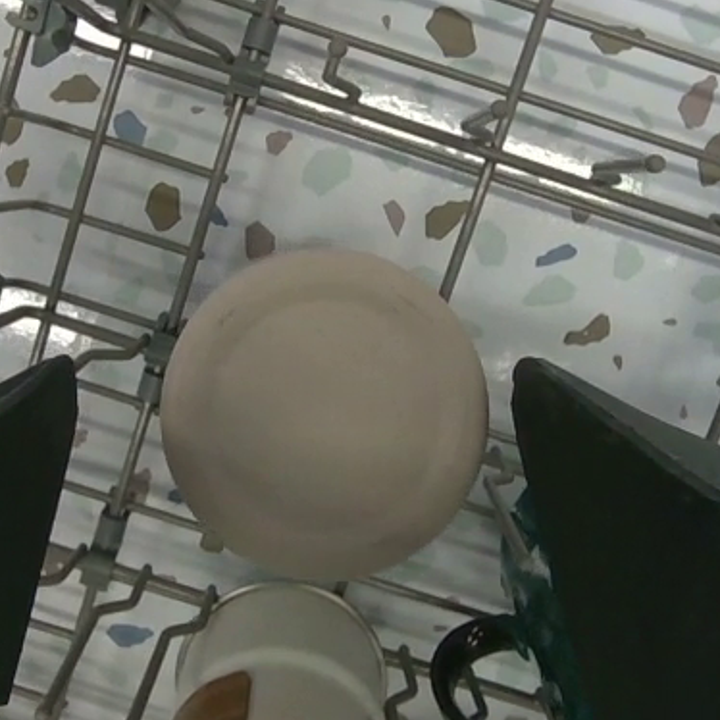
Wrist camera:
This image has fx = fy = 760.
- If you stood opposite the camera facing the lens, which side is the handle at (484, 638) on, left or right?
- Left
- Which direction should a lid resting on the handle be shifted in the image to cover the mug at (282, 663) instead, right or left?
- Left
